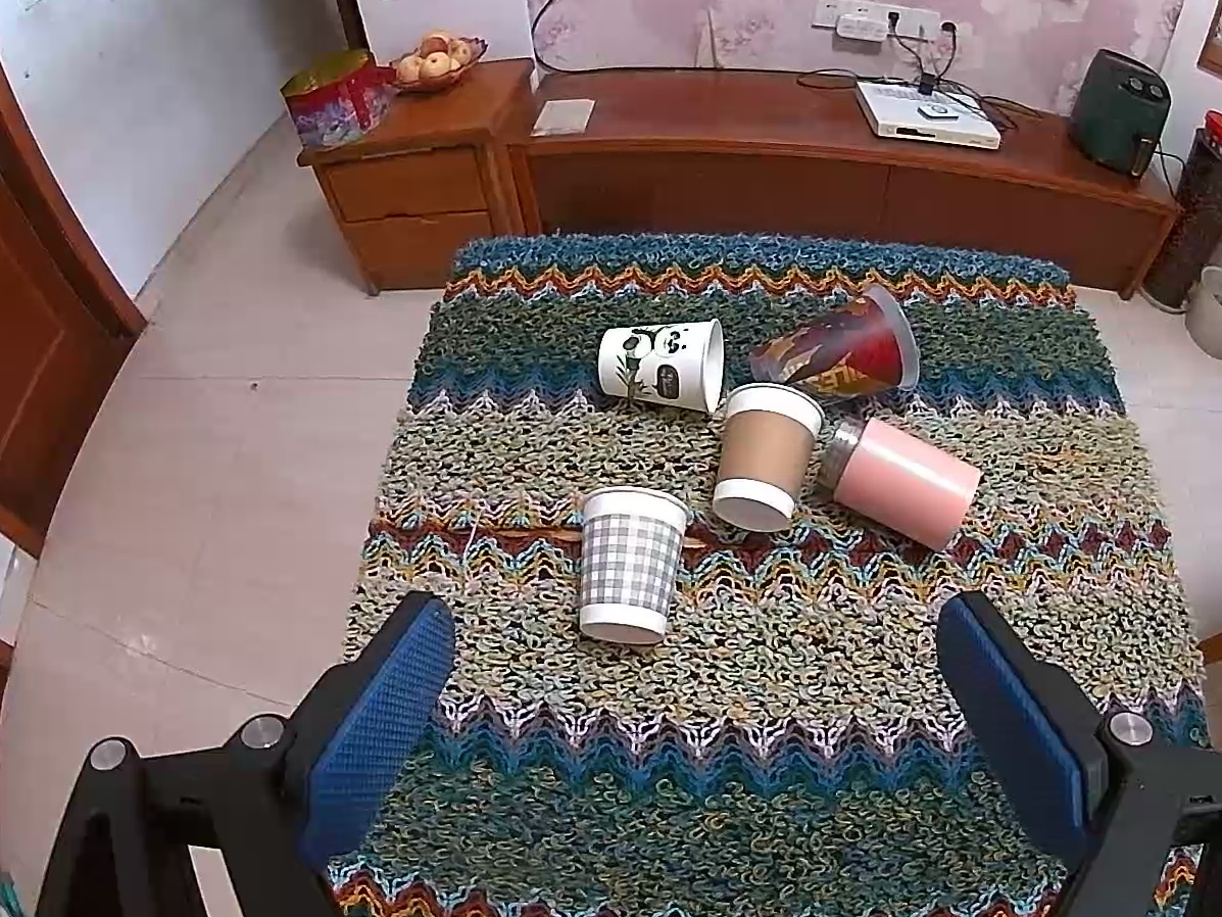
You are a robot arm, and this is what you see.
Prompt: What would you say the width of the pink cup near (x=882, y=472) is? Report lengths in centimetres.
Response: 6.1

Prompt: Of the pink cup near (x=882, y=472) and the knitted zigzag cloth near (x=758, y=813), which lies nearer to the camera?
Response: knitted zigzag cloth

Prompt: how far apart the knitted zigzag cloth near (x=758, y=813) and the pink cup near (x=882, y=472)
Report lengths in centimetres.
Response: 23.3

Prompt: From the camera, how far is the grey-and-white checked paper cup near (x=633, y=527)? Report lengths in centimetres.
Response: 37.2

